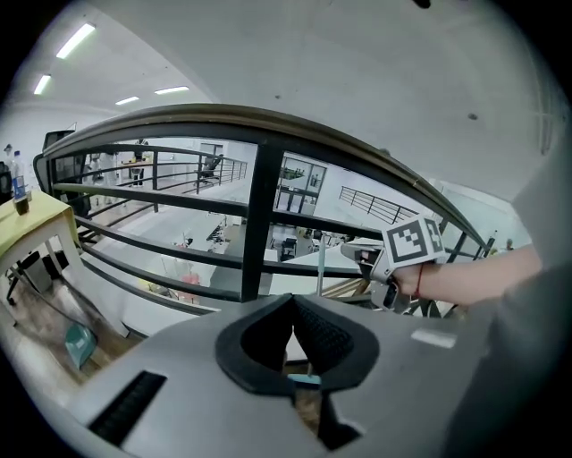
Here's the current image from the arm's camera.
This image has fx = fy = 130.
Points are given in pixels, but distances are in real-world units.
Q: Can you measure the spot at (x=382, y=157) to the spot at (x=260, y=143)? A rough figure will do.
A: 31 cm.
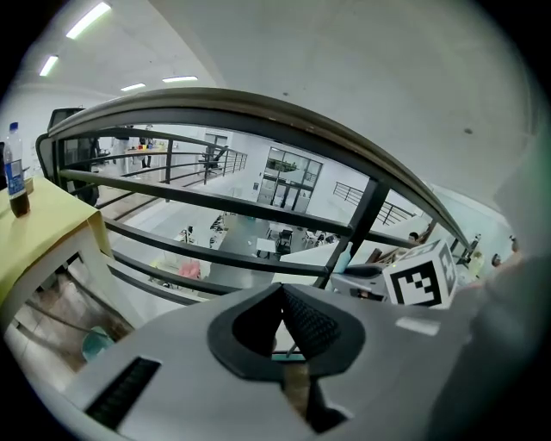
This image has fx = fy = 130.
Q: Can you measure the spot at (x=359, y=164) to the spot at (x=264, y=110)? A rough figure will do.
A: 24 cm.
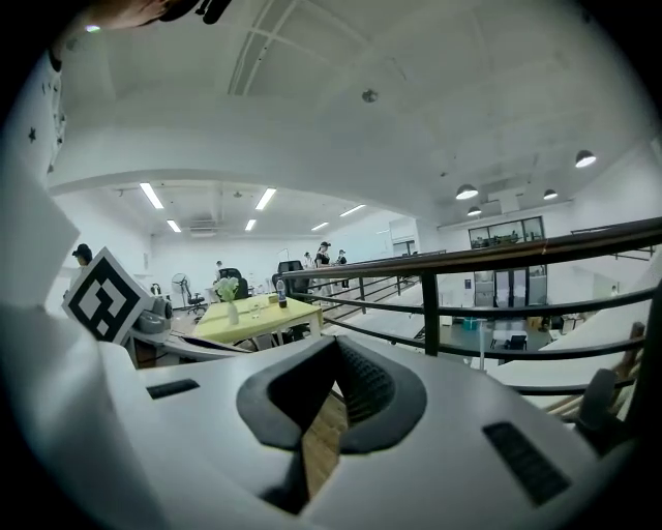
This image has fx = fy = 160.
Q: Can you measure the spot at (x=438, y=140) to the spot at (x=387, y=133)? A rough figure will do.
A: 120 cm.
